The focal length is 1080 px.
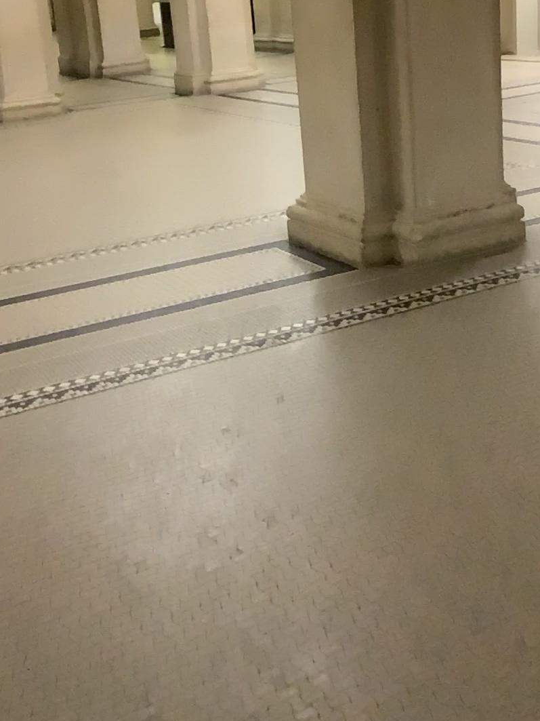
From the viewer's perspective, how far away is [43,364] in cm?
444

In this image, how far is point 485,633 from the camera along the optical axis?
2518mm

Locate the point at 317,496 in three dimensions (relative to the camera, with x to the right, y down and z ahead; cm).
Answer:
(14, 39, 319)

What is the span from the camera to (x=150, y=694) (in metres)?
2.43

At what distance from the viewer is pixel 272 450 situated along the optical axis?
350cm

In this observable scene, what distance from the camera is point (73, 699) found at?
243 centimetres

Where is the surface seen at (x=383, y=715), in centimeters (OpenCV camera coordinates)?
(23, 72, 230)

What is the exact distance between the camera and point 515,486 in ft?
10.3

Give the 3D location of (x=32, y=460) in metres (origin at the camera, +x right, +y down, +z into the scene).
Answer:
(-0.77, 0.32, 3.58)

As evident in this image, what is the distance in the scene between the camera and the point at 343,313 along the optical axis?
4741mm

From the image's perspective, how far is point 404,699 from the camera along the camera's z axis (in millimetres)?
2337

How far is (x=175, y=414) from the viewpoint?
3841 mm
